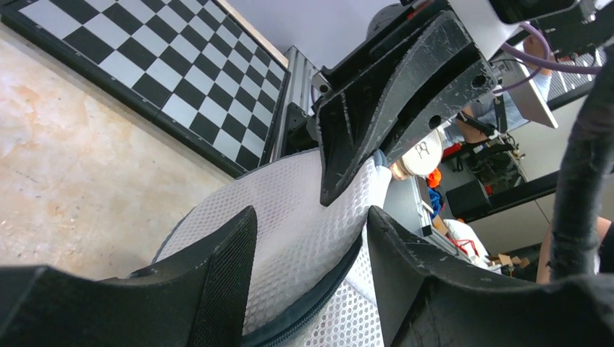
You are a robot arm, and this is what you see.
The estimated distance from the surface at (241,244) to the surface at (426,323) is 6.7 cm.
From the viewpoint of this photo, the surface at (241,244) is 11.3 cm away.
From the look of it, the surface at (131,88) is 34.1 cm from the camera.
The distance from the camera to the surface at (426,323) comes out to 7.0 cm.
